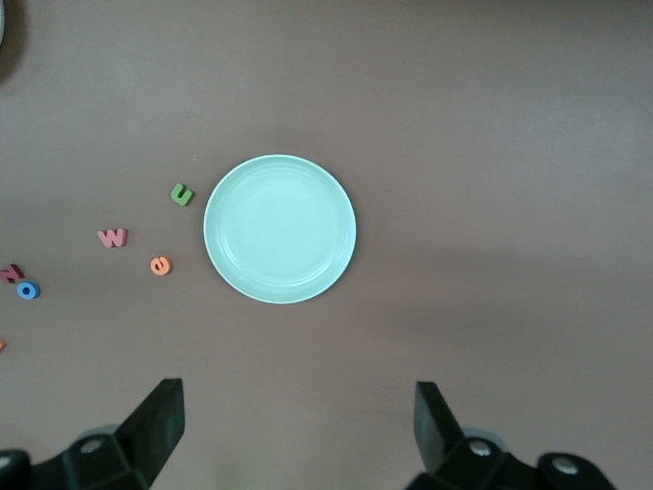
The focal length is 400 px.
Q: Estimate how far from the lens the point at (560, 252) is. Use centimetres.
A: 55.3
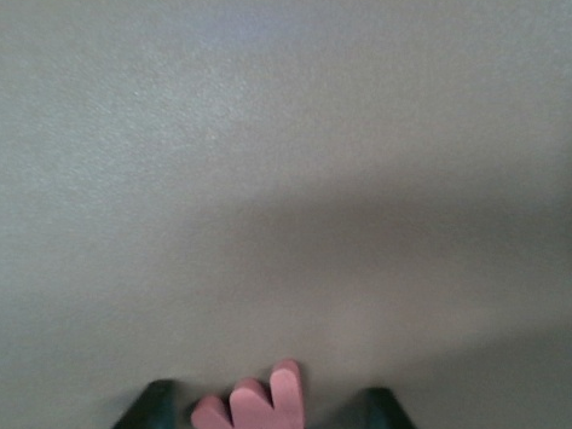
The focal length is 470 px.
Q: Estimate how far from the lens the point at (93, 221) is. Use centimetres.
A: 14.8
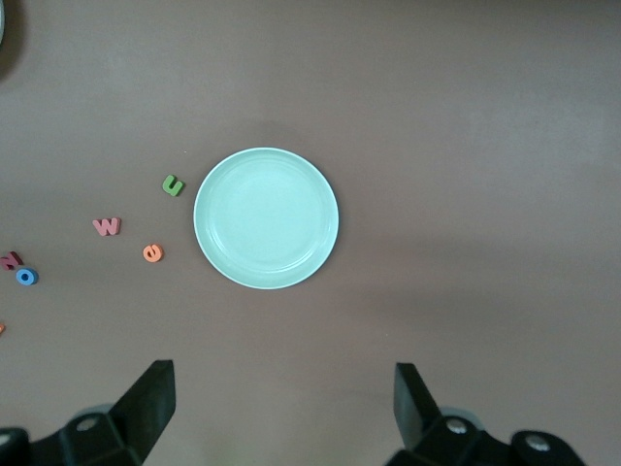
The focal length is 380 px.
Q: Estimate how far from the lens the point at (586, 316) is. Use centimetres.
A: 58.0
